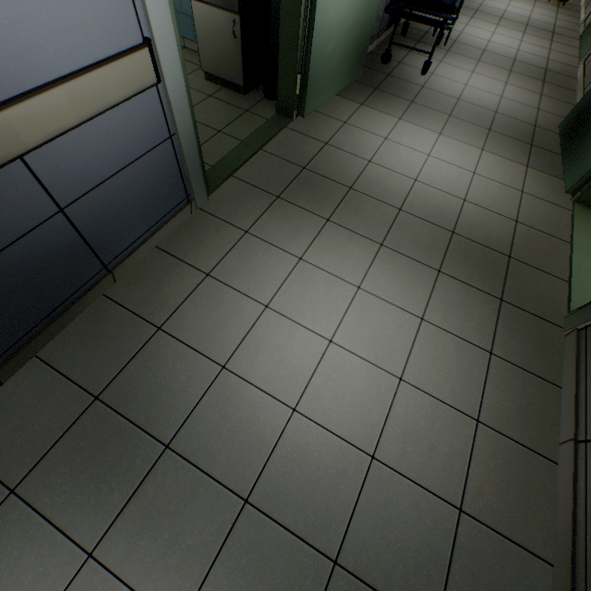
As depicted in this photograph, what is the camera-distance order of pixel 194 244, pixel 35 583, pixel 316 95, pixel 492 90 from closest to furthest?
pixel 35 583, pixel 194 244, pixel 316 95, pixel 492 90

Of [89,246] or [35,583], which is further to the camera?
[89,246]

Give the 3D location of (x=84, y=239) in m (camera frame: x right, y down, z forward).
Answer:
(-1.22, -0.32, 1.71)

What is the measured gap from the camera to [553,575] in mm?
1442

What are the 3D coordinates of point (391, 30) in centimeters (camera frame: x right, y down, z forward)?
(157, -437, 486)

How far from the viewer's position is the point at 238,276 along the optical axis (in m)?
2.17

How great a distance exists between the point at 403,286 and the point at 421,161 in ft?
5.54

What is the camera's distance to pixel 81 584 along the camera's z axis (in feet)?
4.21

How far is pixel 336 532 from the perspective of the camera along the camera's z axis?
4.78 feet

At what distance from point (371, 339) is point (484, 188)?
86.0 inches

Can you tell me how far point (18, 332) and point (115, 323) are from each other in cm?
46

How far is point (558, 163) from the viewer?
11.0ft

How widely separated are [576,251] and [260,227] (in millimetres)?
2770

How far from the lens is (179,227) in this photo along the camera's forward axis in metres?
2.36

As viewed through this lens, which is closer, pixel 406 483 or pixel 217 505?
pixel 217 505

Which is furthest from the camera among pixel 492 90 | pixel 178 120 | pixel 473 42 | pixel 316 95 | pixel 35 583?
pixel 473 42

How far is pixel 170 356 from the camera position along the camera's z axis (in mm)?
1824

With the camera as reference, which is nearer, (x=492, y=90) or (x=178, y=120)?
(x=178, y=120)

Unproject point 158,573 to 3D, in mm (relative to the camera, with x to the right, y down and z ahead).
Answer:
(-614, 1246, 1322)

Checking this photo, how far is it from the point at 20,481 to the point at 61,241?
1.21 m

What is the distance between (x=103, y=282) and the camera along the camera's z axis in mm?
1957

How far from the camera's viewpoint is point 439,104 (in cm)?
380

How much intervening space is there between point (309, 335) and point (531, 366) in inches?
60.3
